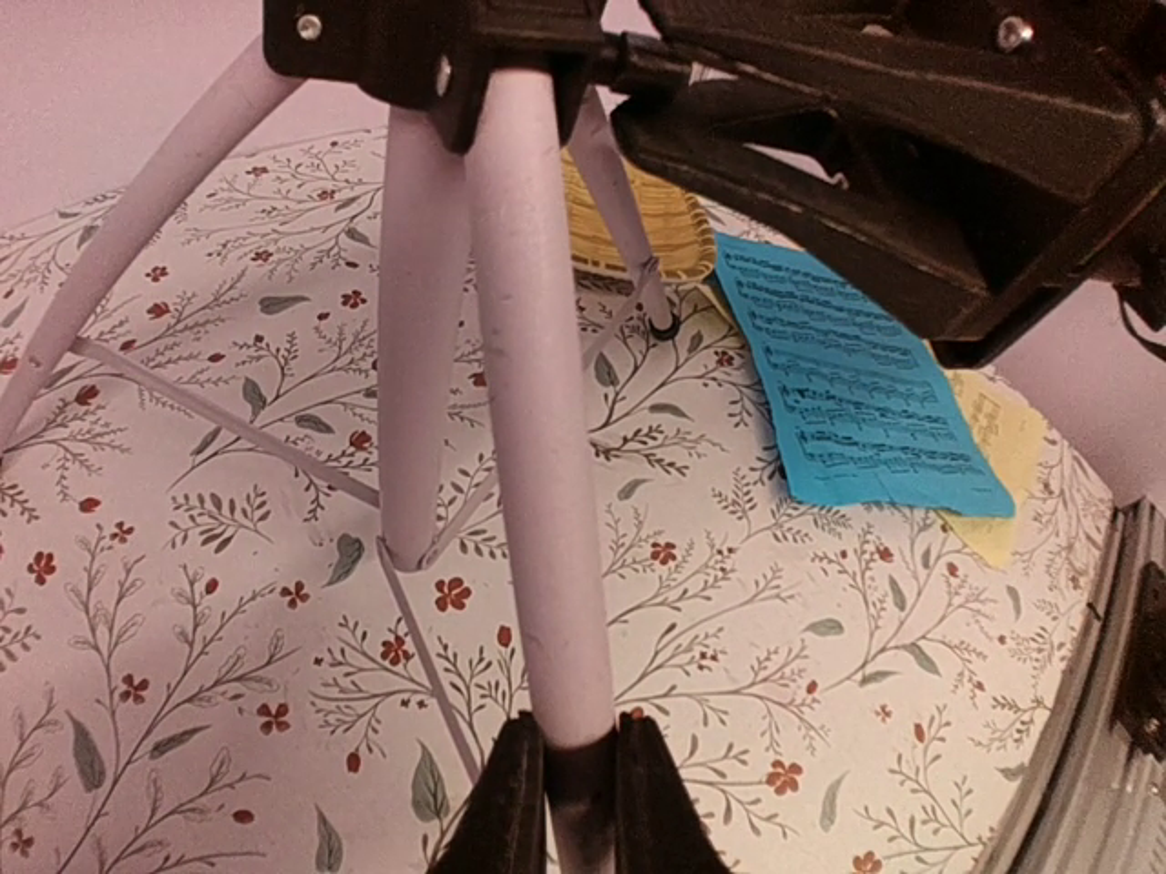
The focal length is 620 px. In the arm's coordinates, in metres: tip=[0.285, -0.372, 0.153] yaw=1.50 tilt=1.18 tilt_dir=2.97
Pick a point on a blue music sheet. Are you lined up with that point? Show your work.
Blue music sheet: at (871, 428)
Spot straight below the gripper: (579, 743)
Error right in the image ≈ 0.239 m
Error up in the image ≈ 0.237 m
Image right, in the arm's axes = (cos(yaw), sin(yaw)) = (cos(1.50), sin(1.50)) = (0.071, 0.997)
Image up, in the arm's axes = (-sin(yaw), cos(yaw)) = (-0.997, 0.071)
Move = error right × image right + error up × image up = 0.239 × (0.071, 0.997) + 0.237 × (-0.997, 0.071) = (-0.219, 0.255) m
New position = tip + move = (0.285, -0.372) + (-0.219, 0.255) = (0.066, -0.117) m
Distance to move = √((-0.219)² + 0.255²) = 0.336 m
Lined up (within 0.02 m)? 0.336 ≥ 0.02, so no
